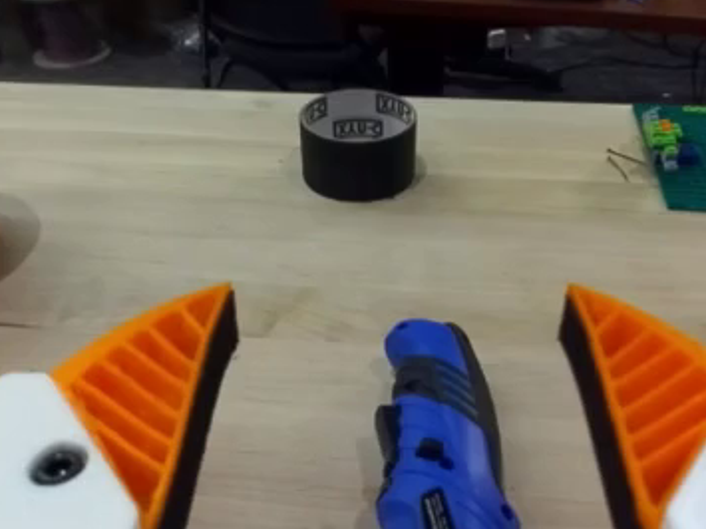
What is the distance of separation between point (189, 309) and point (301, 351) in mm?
232

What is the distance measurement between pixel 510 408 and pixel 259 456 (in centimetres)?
12.5

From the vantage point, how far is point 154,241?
481 millimetres

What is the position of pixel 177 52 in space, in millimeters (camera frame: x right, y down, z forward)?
(-702, -853, 2944)

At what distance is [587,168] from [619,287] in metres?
0.142

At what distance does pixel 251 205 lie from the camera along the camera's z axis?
511 mm

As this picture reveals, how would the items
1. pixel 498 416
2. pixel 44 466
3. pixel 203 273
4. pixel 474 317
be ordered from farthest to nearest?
pixel 203 273, pixel 474 317, pixel 498 416, pixel 44 466

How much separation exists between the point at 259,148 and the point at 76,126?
0.162 metres

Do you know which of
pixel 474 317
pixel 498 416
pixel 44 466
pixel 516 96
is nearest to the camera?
pixel 44 466

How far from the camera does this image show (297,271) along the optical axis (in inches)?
17.86

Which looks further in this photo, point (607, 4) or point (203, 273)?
point (607, 4)

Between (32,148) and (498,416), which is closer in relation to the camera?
(498,416)

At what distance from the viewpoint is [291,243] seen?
476 millimetres

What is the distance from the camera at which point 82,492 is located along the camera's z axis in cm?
11.4

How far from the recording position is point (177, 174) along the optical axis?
547 millimetres

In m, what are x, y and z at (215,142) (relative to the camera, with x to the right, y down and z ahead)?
(-0.110, -0.098, 0.586)

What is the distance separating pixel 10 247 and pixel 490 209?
1.043ft

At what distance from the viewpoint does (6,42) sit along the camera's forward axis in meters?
2.993

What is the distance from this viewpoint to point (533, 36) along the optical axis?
2.989 metres

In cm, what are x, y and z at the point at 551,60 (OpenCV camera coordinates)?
(77.4, -79.4, 279.8)

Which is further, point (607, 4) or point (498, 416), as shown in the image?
point (607, 4)

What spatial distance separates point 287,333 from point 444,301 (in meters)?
0.094

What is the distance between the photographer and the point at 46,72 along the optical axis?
9.141ft
